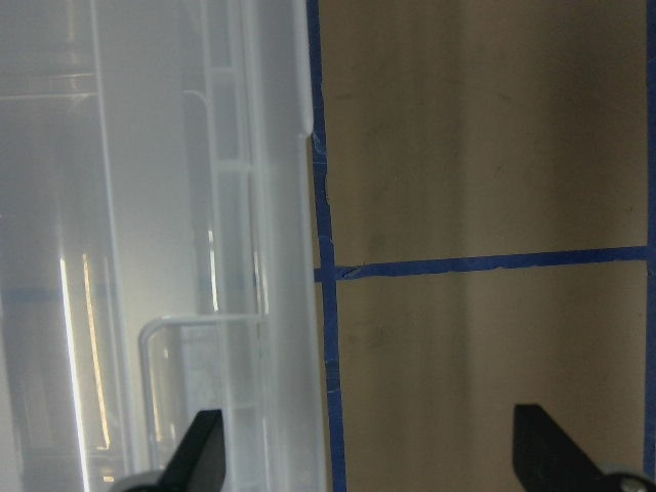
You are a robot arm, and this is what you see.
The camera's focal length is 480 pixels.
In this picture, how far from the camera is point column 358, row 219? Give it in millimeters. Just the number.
332

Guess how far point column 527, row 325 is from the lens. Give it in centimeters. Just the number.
34.8

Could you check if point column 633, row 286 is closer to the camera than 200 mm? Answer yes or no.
no

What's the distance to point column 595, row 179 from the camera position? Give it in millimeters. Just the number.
339

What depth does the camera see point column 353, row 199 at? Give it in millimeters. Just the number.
330

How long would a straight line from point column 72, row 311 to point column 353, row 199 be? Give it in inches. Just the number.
7.9

